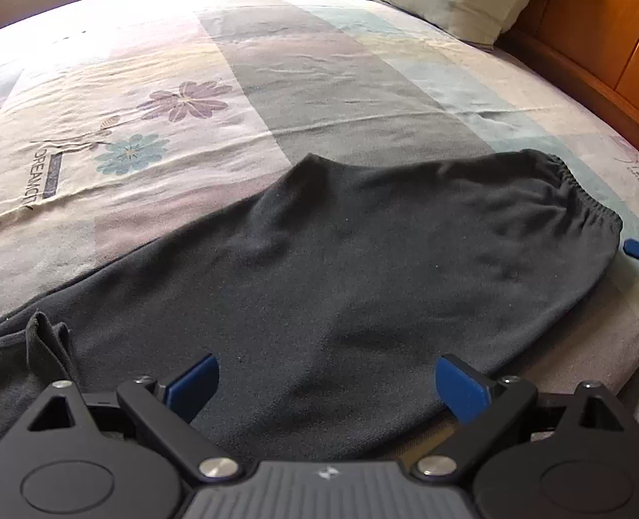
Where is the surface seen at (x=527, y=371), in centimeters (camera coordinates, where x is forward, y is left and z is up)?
(21.1, -13.9, -7.4)

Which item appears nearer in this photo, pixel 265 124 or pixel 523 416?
pixel 523 416

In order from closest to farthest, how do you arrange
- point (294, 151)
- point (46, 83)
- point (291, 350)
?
point (291, 350) < point (294, 151) < point (46, 83)

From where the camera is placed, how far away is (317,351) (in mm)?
195

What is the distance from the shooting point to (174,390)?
105mm

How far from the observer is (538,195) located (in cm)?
32.4

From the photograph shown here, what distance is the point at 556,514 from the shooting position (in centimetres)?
3.9

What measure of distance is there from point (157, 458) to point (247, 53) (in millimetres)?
544

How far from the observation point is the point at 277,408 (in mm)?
170

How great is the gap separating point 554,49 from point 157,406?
1.001 m

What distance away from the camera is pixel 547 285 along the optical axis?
257 mm

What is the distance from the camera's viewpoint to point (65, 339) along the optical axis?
17.0 cm

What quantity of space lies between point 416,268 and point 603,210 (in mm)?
251

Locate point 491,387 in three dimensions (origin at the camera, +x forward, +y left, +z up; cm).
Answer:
(9.9, -5.2, -3.9)

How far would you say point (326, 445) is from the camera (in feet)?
0.535

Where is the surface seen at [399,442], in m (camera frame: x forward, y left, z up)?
(0.177, -0.042, -0.097)

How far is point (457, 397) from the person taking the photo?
0.392 feet

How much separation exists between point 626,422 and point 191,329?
0.199 m

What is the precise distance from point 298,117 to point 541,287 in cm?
28.3

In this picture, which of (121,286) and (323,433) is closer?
(323,433)

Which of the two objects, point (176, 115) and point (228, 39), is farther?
point (228, 39)

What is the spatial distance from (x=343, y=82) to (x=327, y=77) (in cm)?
2.2

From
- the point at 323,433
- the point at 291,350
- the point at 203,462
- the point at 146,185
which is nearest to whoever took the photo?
the point at 203,462
